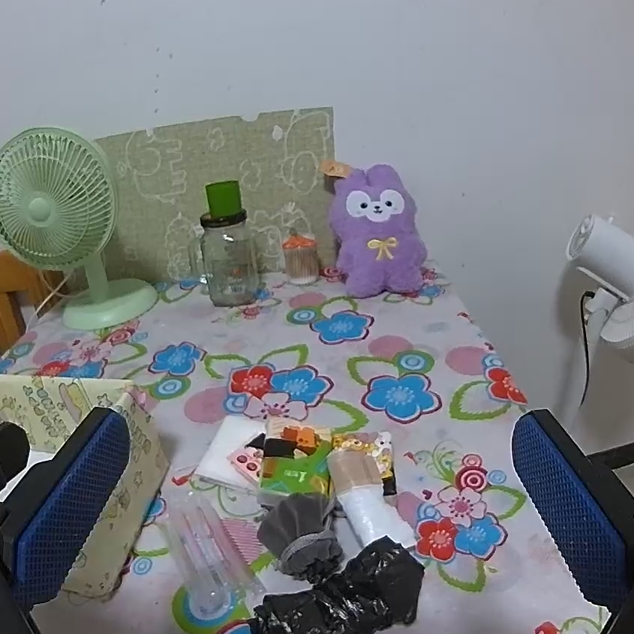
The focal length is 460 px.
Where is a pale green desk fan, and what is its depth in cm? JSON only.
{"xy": [50, 191], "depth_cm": 54.3}
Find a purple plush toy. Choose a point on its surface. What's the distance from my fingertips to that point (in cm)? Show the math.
Where the fingertips would meet: at (323, 408), depth ≈ 12.9 cm
Purple plush toy: at (383, 252), depth ≈ 67.6 cm
Forward = object depth − fingertip depth = 67.6 − 12.9 = 54.7 cm
Right of the fingertips ≈ 9.3 cm
Down from the fingertips ≈ -7.8 cm
Distance = √(forward² + right² + down²) = √(54.7² + 9.3² + (-7.8)²) = 56.0 cm
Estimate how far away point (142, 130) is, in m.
0.74
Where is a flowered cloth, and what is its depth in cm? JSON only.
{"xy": [504, 625], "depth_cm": 21.0}
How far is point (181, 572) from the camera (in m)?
0.27
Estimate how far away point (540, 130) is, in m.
0.74
